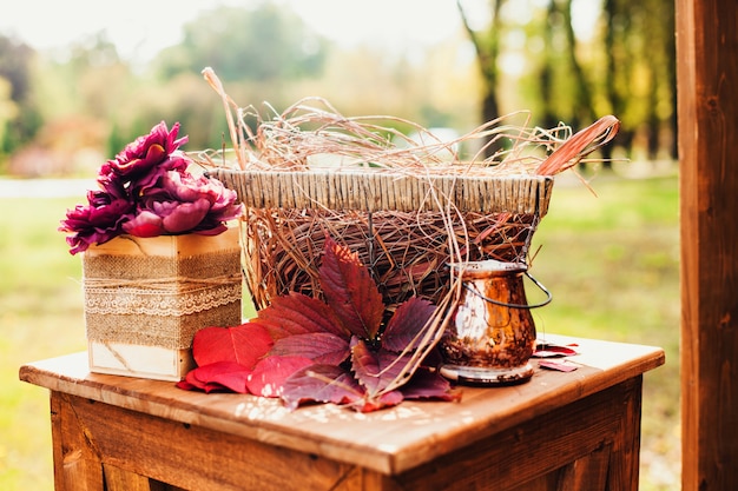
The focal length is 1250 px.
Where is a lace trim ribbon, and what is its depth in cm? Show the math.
Pixel: (160, 296)
Endpoints: (85, 298), (241, 292)
Span in pixels = sqrt((241 - 85)**2 + (298 - 292)**2) = 156 px
True span ~ 13.1 cm
Distance = focal length * true span / span in pixels = 1250 * 13.1 / 156 = 105.0 cm
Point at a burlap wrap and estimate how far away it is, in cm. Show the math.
Pixel: (160, 297)
Endpoints: (85, 304), (241, 289)
Span in pixels = sqrt((241 - 85)**2 + (304 - 289)**2) = 157 px
True span ~ 13.2 cm
Distance = focal length * true span / span in pixels = 1250 * 13.2 / 157 = 105.1 cm
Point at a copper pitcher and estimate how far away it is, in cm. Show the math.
Pixel: (491, 325)
Endpoints: (482, 384), (500, 261)
Span in pixels = sqrt((500 - 482)**2 + (384 - 261)**2) = 124 px
True span ~ 9.9 cm
Distance = focal length * true span / span in pixels = 1250 * 9.9 / 124 = 99.8 cm
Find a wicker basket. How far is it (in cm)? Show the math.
Pixel: (380, 225)
Endpoints: (243, 230), (545, 213)
Span in pixels = sqrt((545 - 243)**2 + (230 - 213)**2) = 302 px
True span ~ 26.6 cm
Distance = focal length * true span / span in pixels = 1250 * 26.6 / 302 = 110.1 cm
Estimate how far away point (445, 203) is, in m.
1.052
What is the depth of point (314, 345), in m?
1.024
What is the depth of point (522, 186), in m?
1.030
